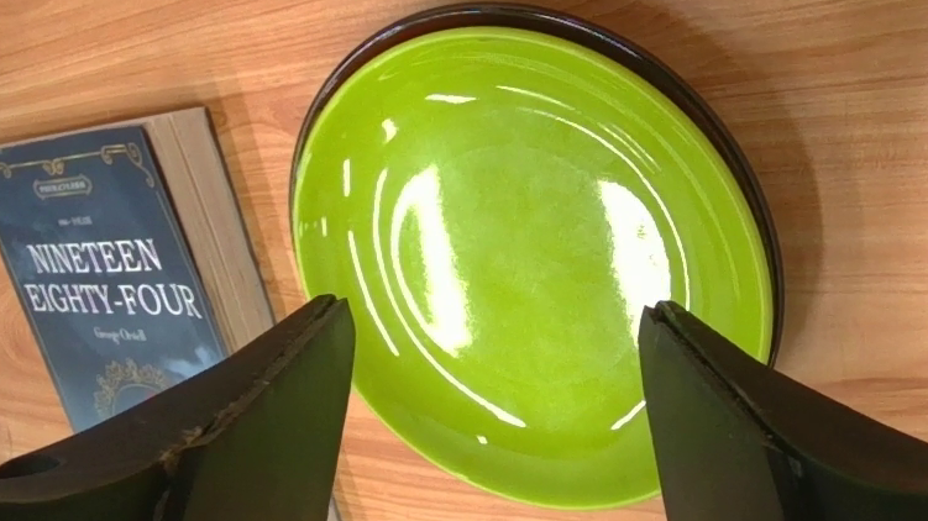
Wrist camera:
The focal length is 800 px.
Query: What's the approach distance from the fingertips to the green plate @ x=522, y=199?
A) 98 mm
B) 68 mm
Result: B
